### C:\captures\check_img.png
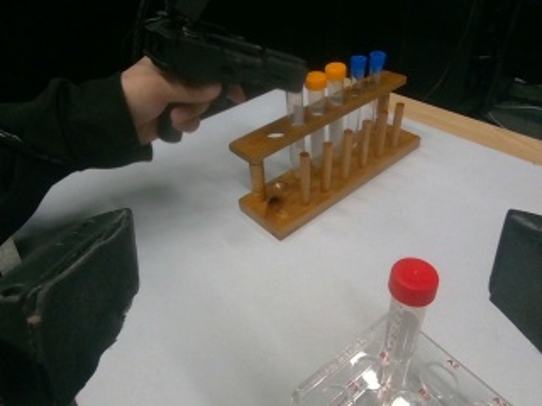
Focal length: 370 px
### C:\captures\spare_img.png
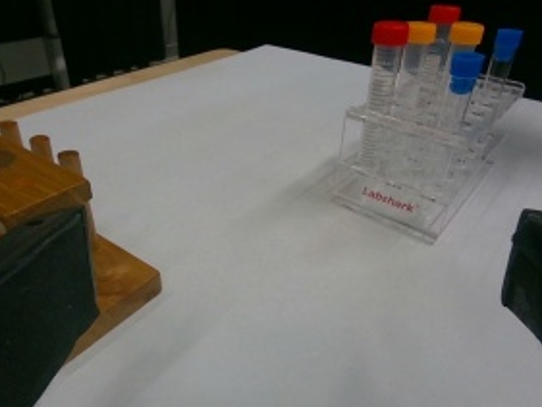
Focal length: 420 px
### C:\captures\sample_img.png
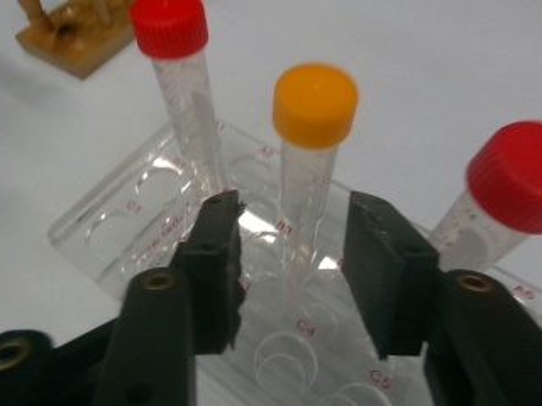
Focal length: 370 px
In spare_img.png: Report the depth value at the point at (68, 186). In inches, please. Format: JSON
{"answer_in": 6.3}
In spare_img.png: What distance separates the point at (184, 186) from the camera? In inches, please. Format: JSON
{"answer_in": 12.9}
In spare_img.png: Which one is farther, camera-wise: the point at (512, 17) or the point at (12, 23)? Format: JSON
{"answer": "point at (12, 23)"}
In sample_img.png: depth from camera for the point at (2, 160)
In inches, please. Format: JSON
{"answer_in": 9.0}
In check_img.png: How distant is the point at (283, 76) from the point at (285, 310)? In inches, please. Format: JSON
{"answer_in": 7.9}
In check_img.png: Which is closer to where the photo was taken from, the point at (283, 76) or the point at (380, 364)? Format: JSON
{"answer": "point at (380, 364)"}
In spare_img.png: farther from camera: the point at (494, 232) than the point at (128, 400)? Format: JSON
{"answer": true}
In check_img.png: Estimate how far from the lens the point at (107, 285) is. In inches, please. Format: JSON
{"answer_in": 2.9}
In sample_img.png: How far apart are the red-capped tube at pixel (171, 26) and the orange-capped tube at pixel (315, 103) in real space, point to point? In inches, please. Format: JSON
{"answer_in": 1.7}
